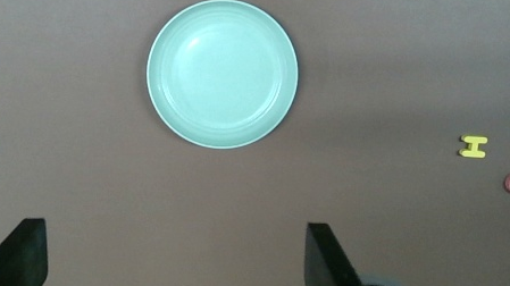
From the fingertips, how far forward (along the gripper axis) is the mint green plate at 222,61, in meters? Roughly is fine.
0.44 m

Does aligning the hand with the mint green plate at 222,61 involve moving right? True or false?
true

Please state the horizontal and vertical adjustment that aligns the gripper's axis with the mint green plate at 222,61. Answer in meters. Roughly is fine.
right 0.03 m and up 0.05 m

